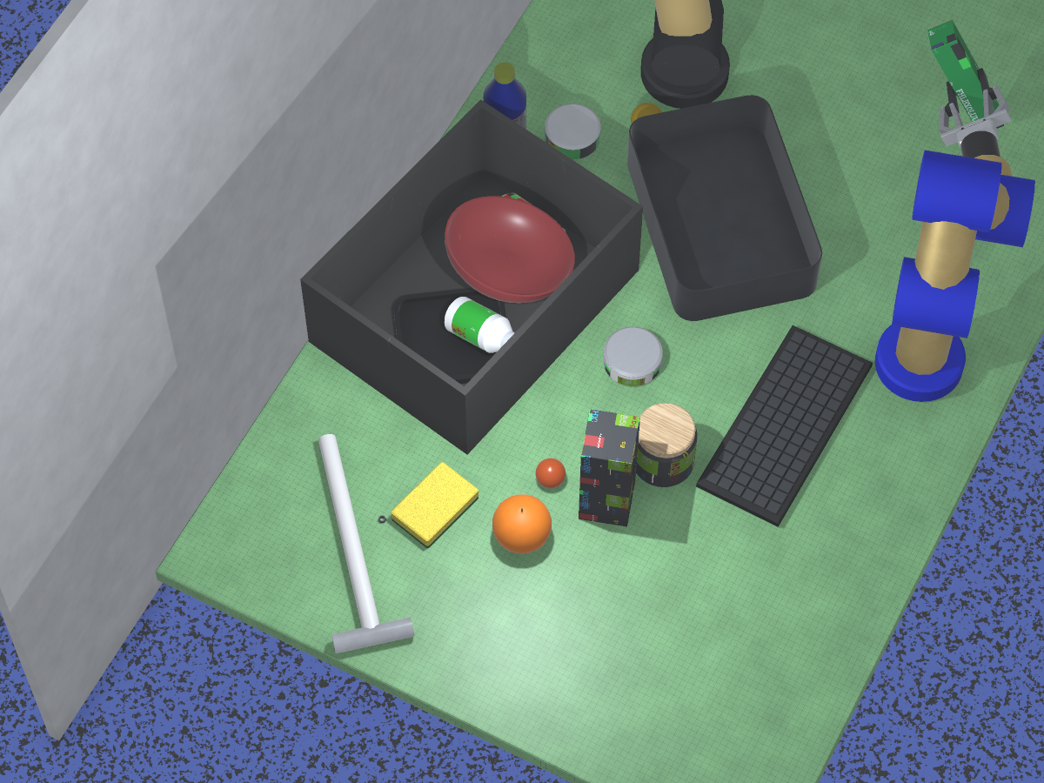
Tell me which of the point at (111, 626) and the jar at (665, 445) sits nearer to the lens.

jar at (665, 445)

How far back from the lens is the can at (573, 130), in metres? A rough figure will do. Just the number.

4.1

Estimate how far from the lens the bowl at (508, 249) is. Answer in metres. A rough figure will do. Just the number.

3.9

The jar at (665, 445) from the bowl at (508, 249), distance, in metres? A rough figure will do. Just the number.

0.4

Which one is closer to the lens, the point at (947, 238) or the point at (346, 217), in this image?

point at (947, 238)

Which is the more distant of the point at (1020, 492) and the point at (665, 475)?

point at (1020, 492)

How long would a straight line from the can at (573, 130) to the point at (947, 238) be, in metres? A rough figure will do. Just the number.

0.7

